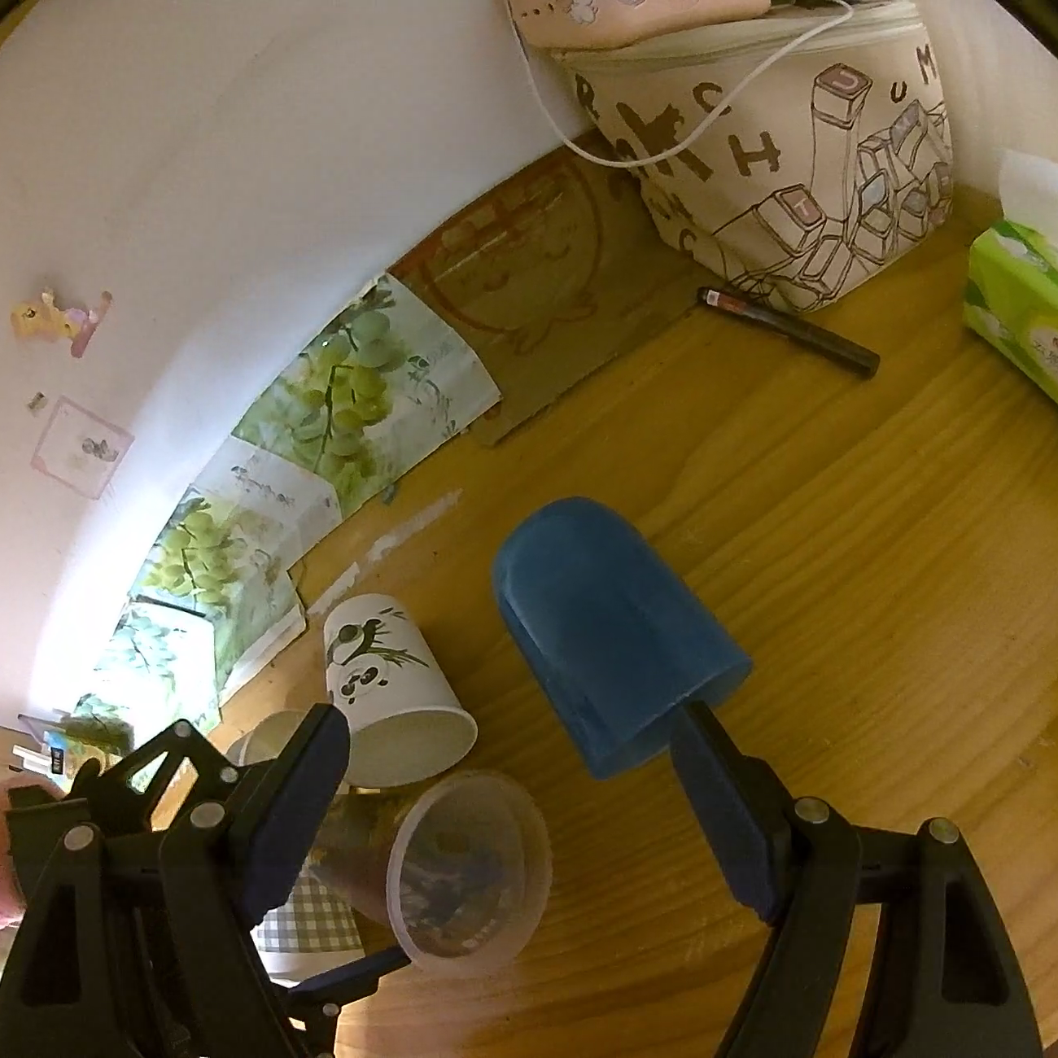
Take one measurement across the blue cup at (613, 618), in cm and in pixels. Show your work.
Actual size ≈ 6.7 cm
Endpoints: (538, 681), (672, 570)
Size in the image = √((672 - 538)² + (681 - 570)²) = 174 px
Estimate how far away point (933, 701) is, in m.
0.140
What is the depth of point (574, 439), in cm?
27.2
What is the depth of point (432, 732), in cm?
23.7
